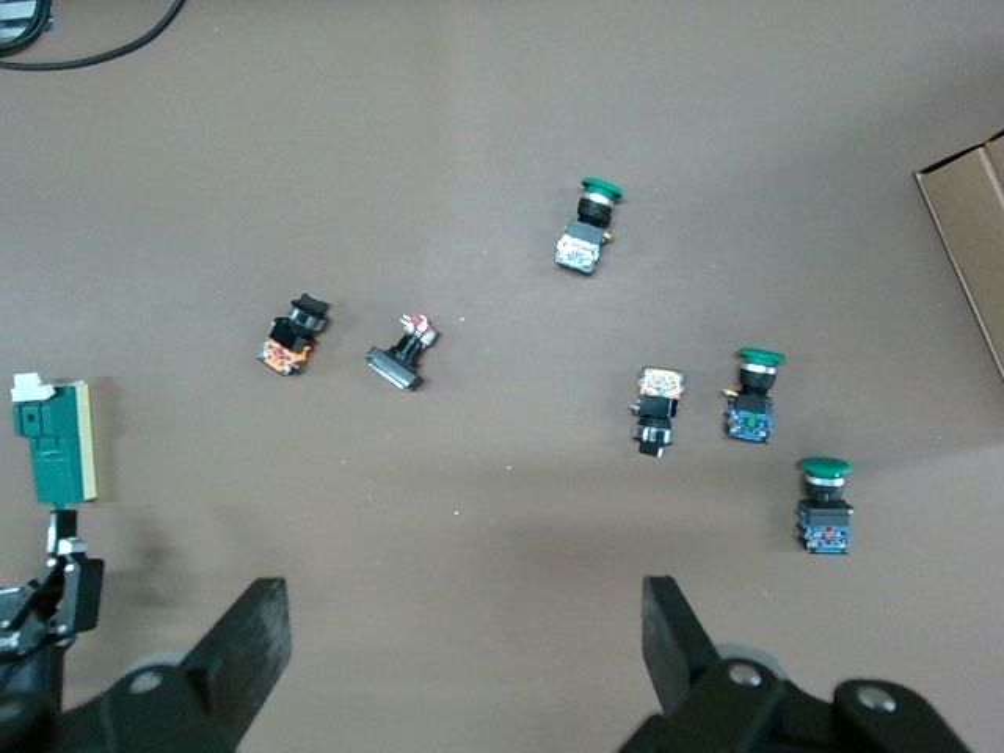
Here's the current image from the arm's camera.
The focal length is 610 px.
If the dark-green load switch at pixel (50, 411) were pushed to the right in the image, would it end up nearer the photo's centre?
yes

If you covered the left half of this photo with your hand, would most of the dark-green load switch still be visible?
no

